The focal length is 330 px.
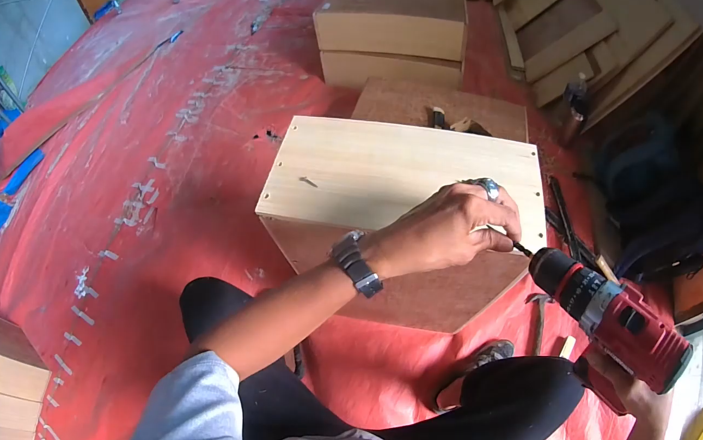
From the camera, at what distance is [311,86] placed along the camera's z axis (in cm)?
147.9

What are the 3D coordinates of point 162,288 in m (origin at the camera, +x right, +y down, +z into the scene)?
(-0.683, 0.256, 1.055)

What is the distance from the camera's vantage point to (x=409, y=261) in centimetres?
30.9

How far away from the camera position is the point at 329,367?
2.962 feet

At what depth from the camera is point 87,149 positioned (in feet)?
4.858

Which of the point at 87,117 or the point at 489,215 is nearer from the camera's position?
the point at 489,215

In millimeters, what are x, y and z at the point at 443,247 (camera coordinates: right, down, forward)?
(86, 25, 304)

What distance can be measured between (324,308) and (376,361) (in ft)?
2.201

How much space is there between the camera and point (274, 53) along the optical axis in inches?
66.22

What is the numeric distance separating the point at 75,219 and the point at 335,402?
150.9 centimetres

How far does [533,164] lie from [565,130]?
0.968 meters

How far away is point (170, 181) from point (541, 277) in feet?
4.660

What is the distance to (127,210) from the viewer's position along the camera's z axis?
1.244 m

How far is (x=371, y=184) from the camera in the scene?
453mm

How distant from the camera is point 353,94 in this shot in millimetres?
1386

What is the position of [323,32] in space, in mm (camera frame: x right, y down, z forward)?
(-114, -792, 1249)

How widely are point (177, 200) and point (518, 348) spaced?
4.452 feet

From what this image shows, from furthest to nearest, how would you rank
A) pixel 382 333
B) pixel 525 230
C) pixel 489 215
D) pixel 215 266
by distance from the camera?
1. pixel 215 266
2. pixel 382 333
3. pixel 525 230
4. pixel 489 215

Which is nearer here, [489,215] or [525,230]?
[489,215]

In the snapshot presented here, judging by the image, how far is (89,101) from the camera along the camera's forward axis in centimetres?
169.8

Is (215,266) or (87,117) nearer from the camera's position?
(215,266)

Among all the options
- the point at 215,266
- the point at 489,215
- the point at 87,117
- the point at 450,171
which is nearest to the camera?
the point at 489,215

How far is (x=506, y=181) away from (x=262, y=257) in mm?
836
